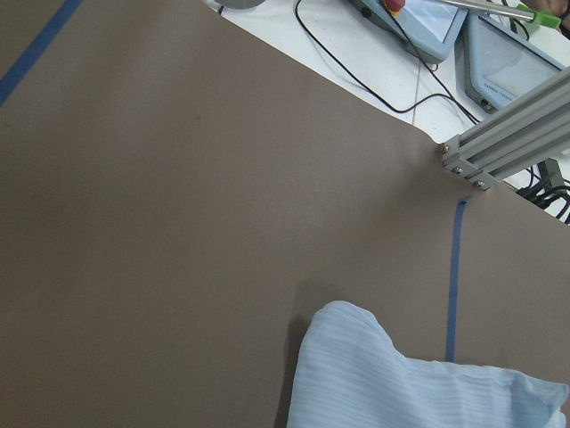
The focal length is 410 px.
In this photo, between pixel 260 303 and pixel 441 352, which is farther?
pixel 441 352

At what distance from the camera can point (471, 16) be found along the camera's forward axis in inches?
29.93

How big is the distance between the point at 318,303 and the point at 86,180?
188 mm

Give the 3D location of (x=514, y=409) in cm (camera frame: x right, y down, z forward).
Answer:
(20.1, 17.0, 36.2)

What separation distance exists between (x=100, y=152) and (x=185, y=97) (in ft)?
0.28

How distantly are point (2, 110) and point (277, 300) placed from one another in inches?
8.85

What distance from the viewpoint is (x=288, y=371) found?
11.54 inches

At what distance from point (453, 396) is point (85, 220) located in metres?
0.31

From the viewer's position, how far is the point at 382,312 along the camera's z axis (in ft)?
1.14

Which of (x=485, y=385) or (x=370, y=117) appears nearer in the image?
(x=485, y=385)

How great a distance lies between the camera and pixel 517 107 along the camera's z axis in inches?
14.85

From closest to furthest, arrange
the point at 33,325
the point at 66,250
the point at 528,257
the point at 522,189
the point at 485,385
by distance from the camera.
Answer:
the point at 33,325 < the point at 66,250 < the point at 485,385 < the point at 528,257 < the point at 522,189

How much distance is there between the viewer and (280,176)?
0.35m

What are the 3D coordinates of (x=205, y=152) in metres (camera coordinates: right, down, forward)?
(-0.063, -0.050, 0.324)

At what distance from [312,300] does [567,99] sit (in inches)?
10.37

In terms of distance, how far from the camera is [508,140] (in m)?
0.39

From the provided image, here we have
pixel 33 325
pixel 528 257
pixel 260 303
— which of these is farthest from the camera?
pixel 528 257

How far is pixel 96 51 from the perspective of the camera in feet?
1.02

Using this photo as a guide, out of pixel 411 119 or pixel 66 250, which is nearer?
pixel 66 250

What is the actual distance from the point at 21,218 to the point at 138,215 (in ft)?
0.22

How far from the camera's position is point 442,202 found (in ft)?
1.40

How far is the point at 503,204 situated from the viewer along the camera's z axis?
472 millimetres

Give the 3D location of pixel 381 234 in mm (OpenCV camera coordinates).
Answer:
(87, 17, 375)
